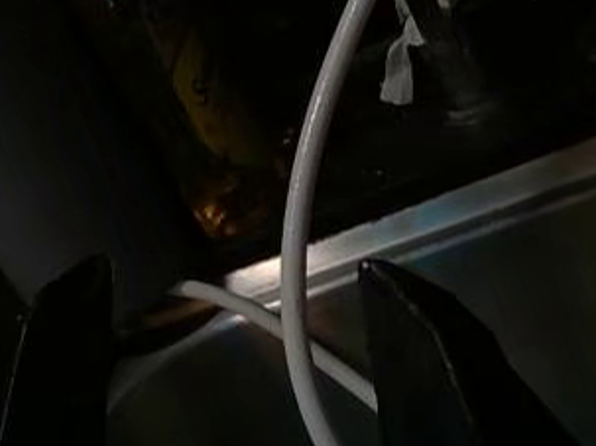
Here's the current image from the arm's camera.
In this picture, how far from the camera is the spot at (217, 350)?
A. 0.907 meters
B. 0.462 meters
B
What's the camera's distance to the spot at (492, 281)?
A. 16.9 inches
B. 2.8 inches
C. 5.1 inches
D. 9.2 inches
A
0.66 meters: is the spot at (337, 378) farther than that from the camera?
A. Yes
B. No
B
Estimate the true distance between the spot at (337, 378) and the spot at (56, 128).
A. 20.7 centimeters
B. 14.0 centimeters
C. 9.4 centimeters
A
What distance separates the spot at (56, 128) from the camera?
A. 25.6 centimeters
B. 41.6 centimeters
B
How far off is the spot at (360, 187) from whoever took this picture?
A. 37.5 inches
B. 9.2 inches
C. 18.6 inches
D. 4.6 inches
C
